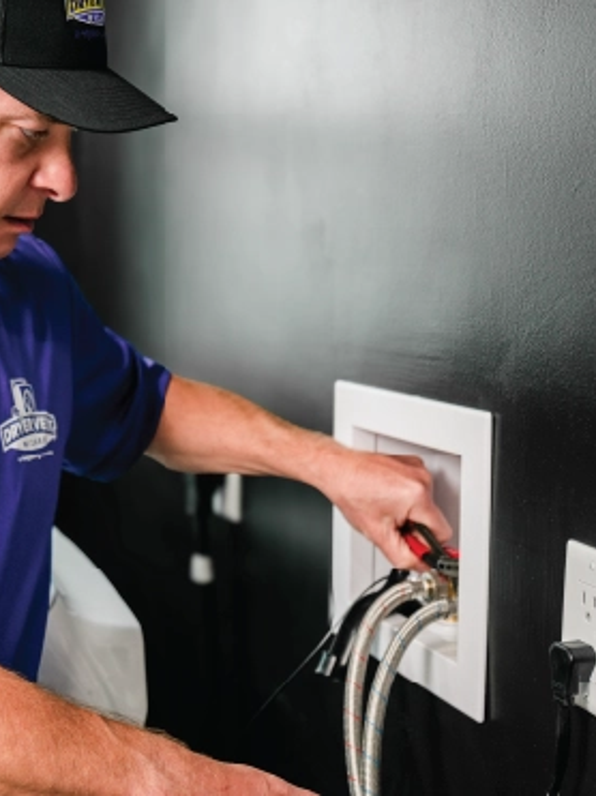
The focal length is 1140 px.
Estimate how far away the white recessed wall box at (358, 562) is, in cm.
115.1
